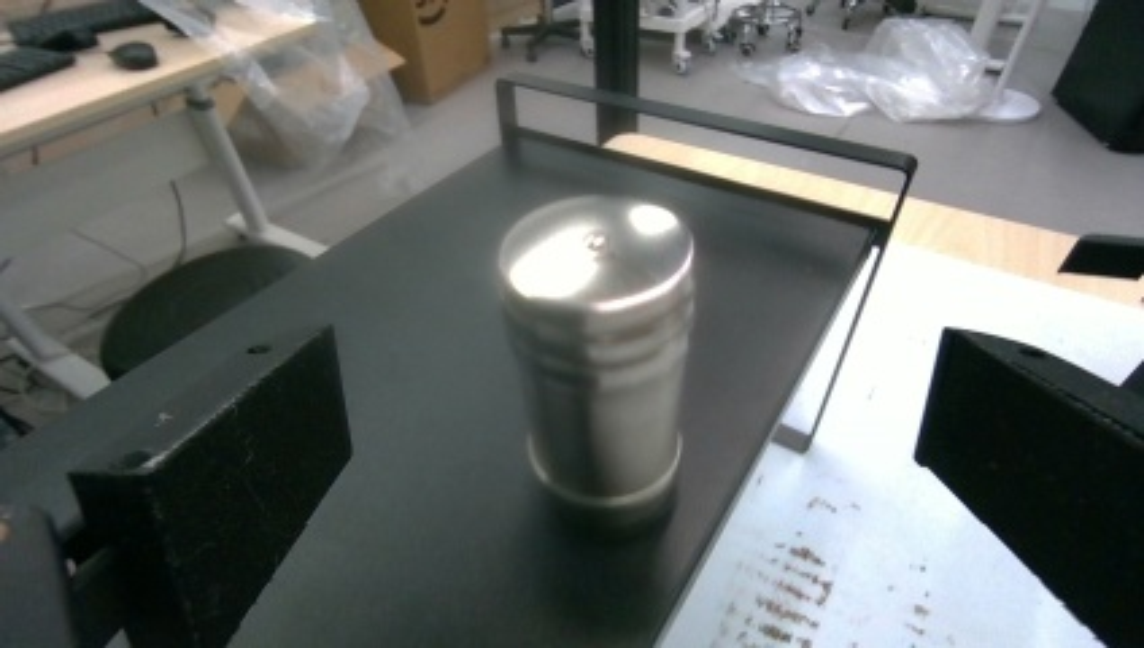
How long is the small steel canister in inches? A rough figure will do. Write numbers in words. three inches
What's the z-distance of the small steel canister from the camera in inches? A rough figure will do. Write numbers in words. four inches
0.88 inches of clearance, enough for the small steel canister? Write 1 for yes and 0 for no. 0
